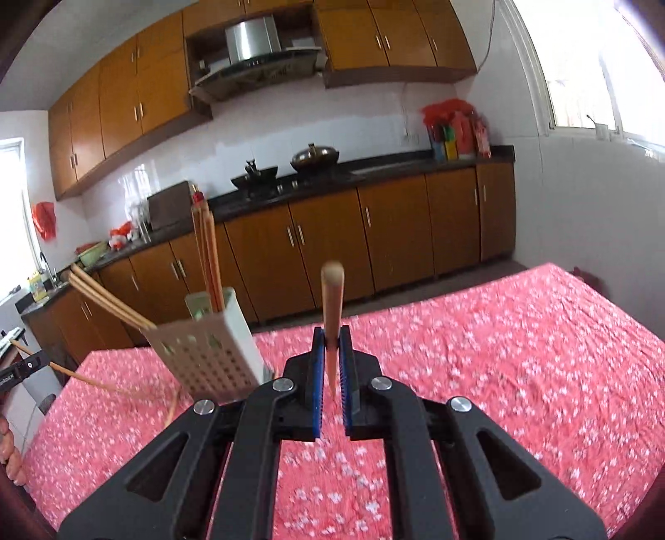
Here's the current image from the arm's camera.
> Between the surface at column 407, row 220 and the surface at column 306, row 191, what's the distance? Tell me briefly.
I'd say 0.57 metres.
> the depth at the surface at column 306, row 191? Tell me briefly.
It's roughly 1.26 metres from the lens.
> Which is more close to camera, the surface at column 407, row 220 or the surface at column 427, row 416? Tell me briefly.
The surface at column 427, row 416 is in front.
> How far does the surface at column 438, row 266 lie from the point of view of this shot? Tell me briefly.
It's 1.51 metres away.
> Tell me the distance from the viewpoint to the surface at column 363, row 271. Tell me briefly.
Depth: 1.46 metres.
